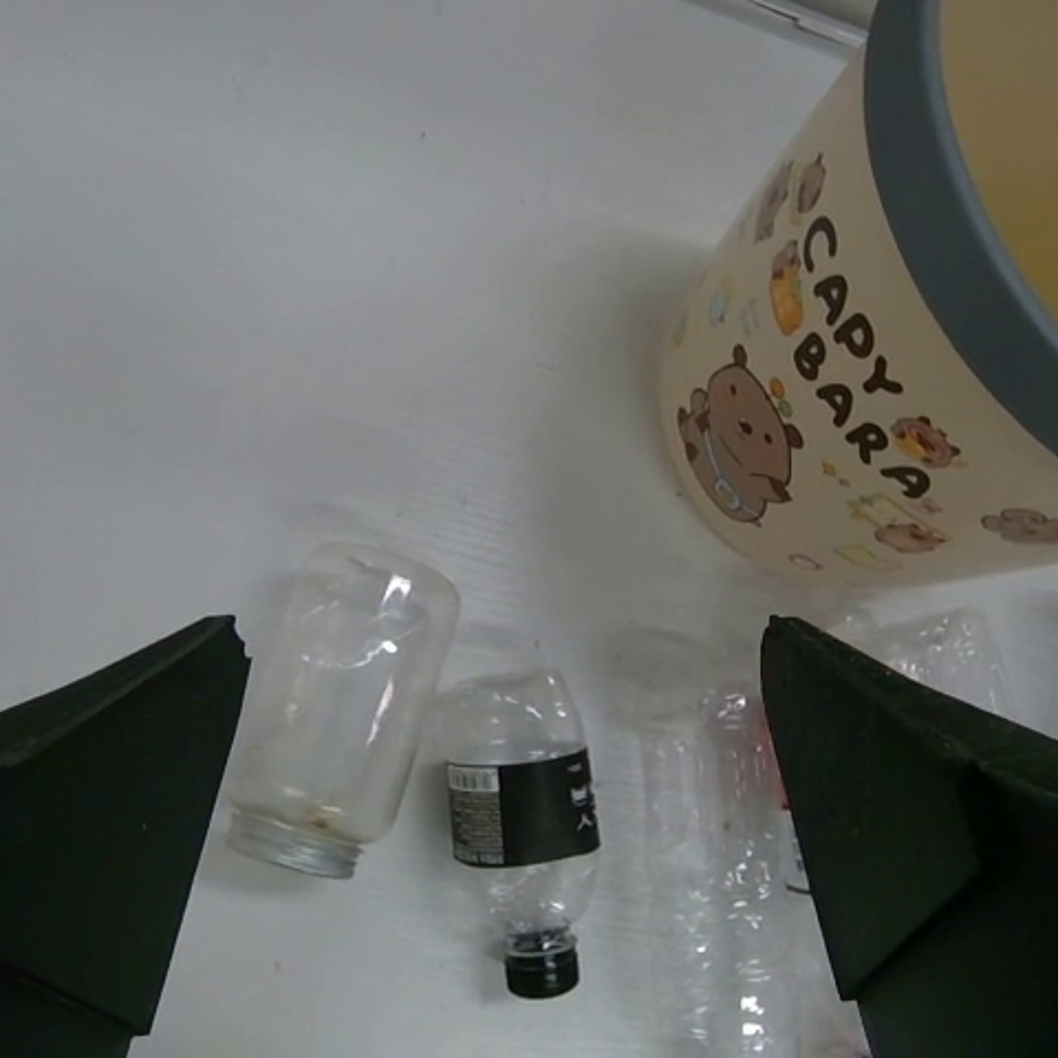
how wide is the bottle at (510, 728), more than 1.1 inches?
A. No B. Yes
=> B
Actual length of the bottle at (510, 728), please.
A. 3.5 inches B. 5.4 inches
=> B
